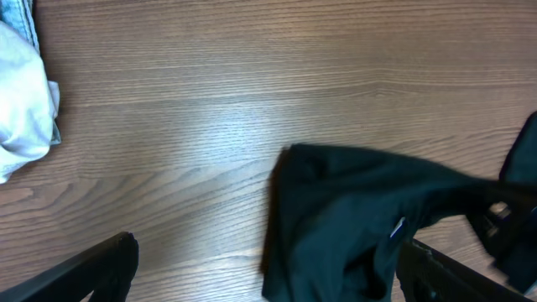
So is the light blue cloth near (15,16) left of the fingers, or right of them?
Easy: left.
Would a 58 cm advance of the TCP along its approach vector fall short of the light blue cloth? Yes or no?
No.
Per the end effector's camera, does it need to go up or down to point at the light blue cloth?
Nudge it up.
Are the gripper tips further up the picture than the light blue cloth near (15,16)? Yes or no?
No.
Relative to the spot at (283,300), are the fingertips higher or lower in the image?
In the image, the fingertips appear higher than the spot at (283,300).
